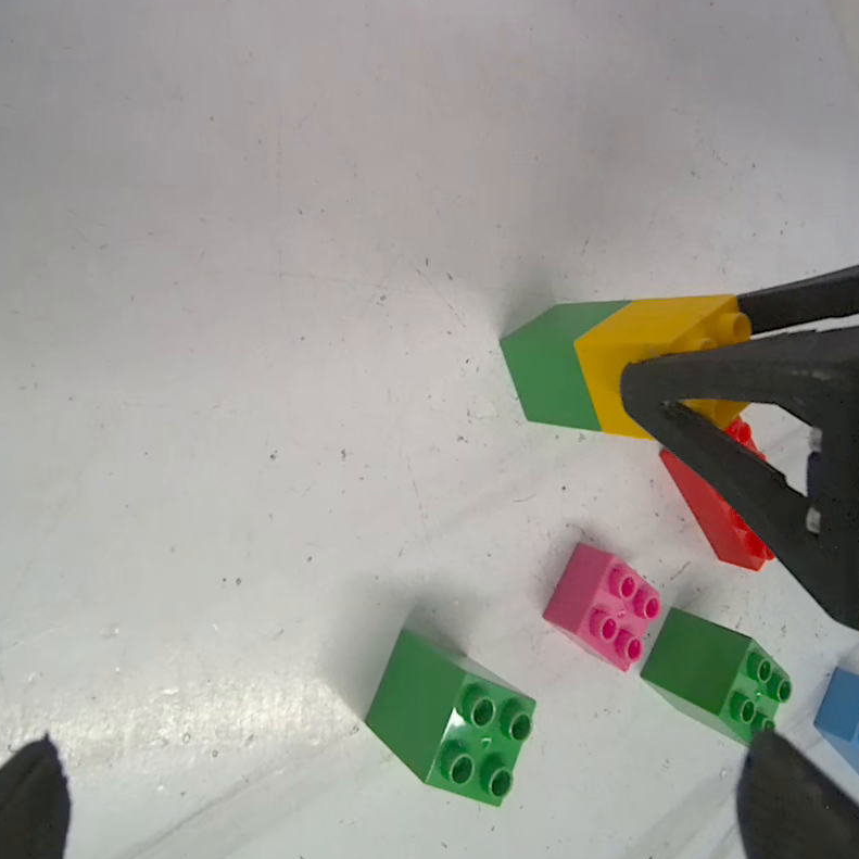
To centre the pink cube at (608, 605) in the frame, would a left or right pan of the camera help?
right
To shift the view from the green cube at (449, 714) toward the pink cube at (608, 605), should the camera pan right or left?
right
